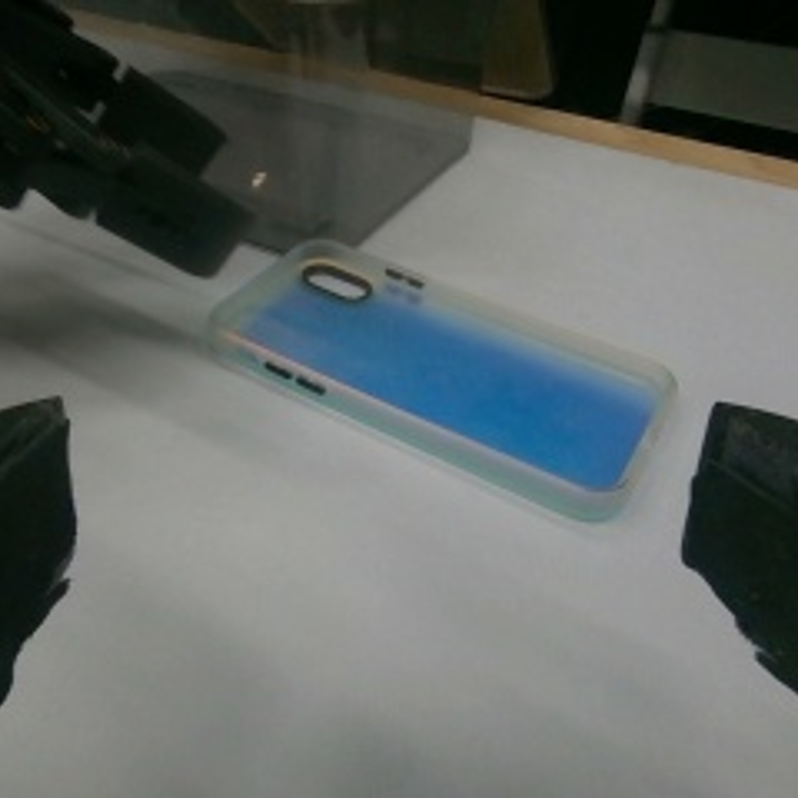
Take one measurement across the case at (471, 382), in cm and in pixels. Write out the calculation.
True size ≈ 15.1 cm
Opposite edges: (239, 290), (644, 452)
Apparent size = √((644 − 239)² + (452 − 290)²) = 436 px
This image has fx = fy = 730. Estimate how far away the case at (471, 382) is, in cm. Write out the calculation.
Depth = focal length × true size / apparent size = 730 × 15.1 / 436 = 25.3 cm
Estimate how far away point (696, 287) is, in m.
0.291
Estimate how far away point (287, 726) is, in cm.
15.6
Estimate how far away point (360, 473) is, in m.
0.212
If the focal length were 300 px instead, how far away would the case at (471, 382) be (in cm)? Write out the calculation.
Depth = focal length × true size / apparent size = 300 × 15.1 / 436 = 10.4 cm
